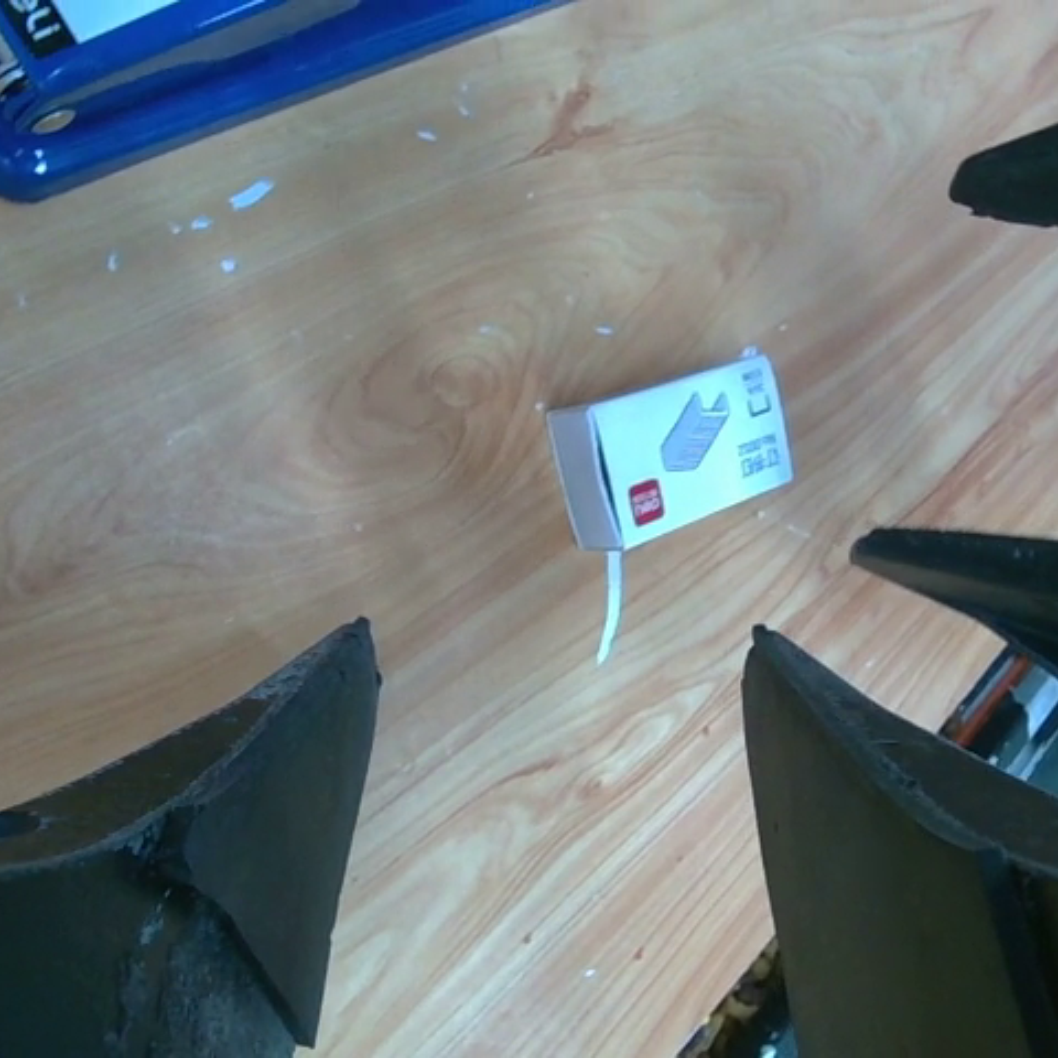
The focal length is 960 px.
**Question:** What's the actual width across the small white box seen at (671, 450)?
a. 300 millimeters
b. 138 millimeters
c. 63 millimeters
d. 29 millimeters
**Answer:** d

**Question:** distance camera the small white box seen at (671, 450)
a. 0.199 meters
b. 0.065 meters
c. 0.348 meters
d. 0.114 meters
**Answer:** a

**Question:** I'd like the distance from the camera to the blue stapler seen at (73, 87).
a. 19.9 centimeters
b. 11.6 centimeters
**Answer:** b

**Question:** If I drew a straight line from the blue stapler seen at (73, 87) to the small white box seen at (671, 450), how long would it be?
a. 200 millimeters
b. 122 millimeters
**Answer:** b

